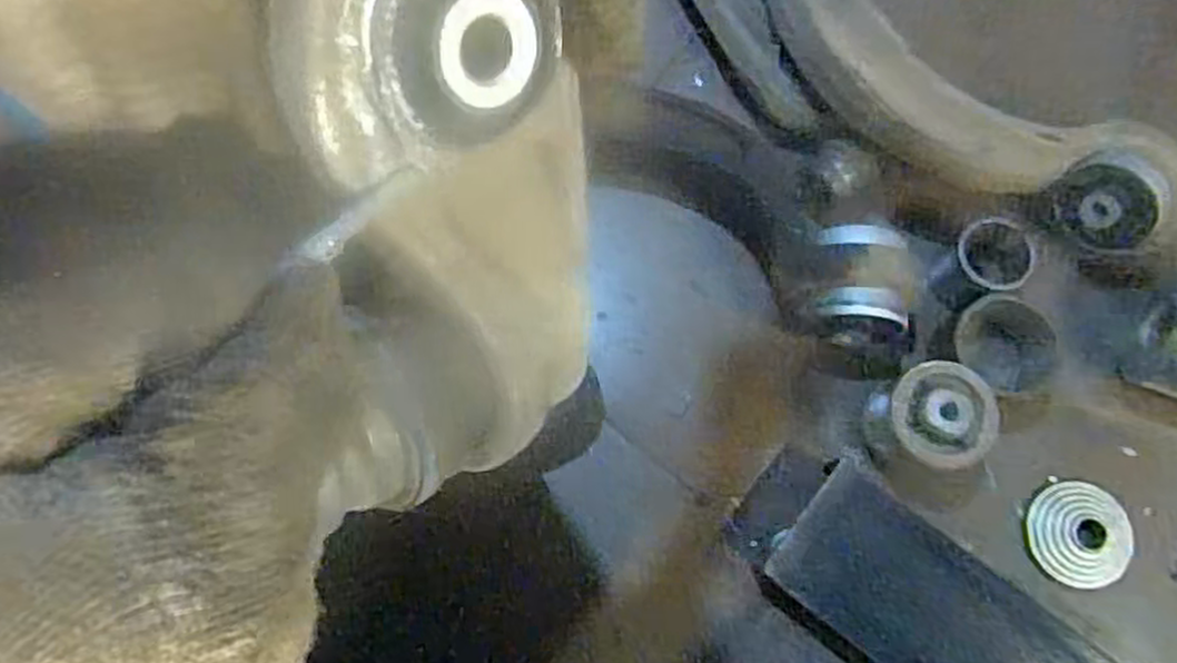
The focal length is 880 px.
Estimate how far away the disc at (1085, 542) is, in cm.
64.5
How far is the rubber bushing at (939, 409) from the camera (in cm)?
62.6
